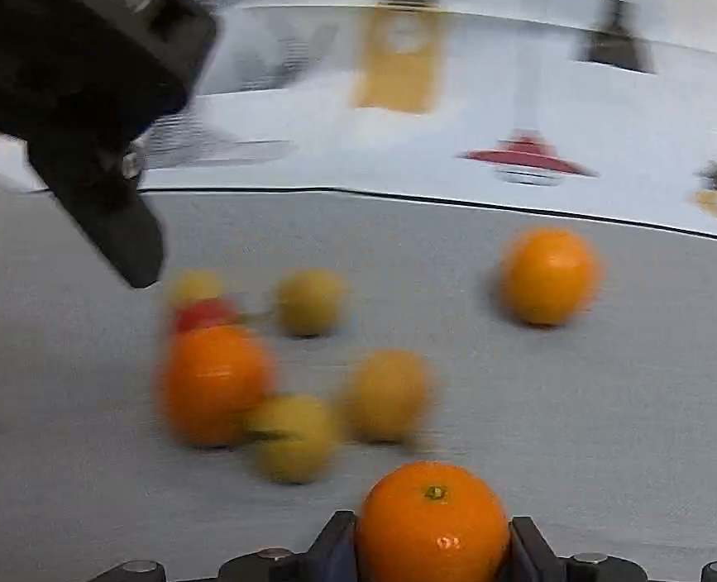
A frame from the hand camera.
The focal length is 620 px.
Q1. Is the distance from the camera to the tangerine at [433, 546] greater than the distance to the point at [64, 306]?
A1. no

Q2. Estimate depth: the point at [101, 561].
A2. 15.2 centimeters

Q3. How far is the tangerine at [433, 546] from the point at [411, 98]?
A3. 38.4 centimeters

Q4. Need the farther of the point at [423, 421] and the point at [561, 249] from the camera.
A4. the point at [561, 249]

Q5. What's the distance to the point at [411, 98] from the camera position?
A5. 44.5 centimeters

Q6. Measure the point at [423, 421] to the point at [302, 510], straight line.
A6. 5.0 centimeters

Q7. Say how much deeper the point at [341, 239] sits than the point at [302, 510].
A7. 13.4 centimeters

